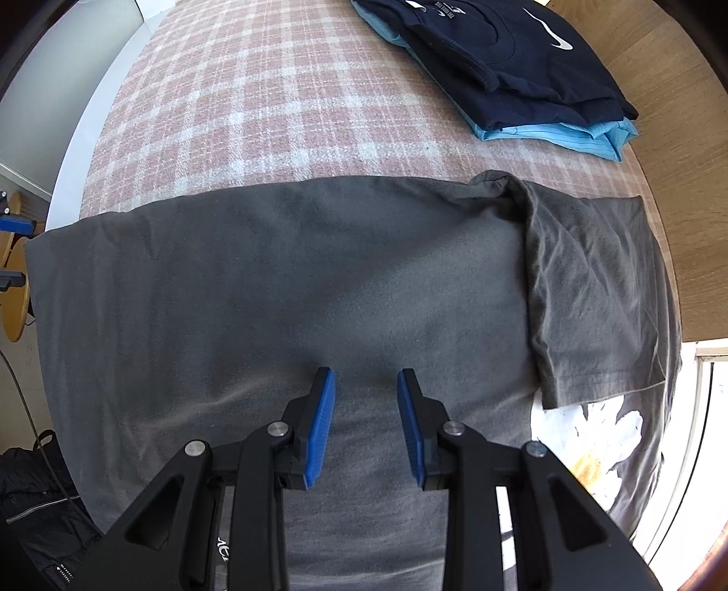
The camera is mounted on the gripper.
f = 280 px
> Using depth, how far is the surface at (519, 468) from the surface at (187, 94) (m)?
0.354 m.
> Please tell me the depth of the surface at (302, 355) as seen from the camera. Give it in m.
0.134 m.
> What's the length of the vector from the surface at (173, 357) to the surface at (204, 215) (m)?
0.085 m.
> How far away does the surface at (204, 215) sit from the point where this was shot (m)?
0.141 m.
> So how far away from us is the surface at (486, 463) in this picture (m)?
0.063 m.
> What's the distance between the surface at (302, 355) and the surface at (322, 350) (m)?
0.011 m.
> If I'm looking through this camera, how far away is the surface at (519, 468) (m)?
0.065 m.
